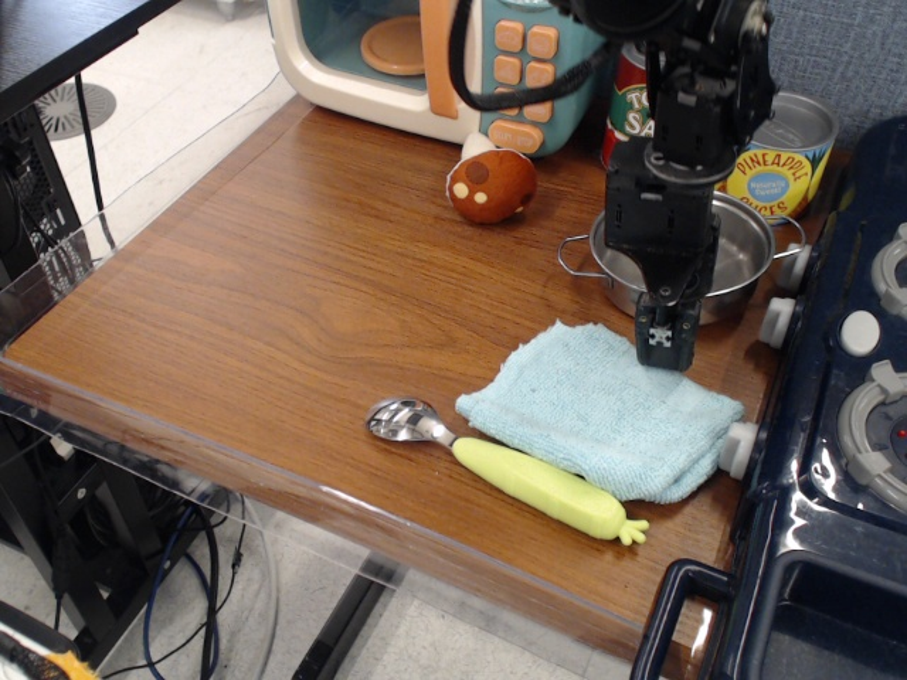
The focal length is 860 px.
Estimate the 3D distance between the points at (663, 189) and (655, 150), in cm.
1.7
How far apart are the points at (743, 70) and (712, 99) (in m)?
0.022
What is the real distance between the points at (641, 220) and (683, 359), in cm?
7.3
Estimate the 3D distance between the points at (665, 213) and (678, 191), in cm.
1.3
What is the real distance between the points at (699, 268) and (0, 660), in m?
0.363
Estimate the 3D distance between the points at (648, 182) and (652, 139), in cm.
2.7
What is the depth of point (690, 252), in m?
0.407
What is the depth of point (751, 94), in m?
0.357
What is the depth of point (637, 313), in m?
0.412
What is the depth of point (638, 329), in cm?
41.8
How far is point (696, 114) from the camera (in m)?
0.359
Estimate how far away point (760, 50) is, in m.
0.342
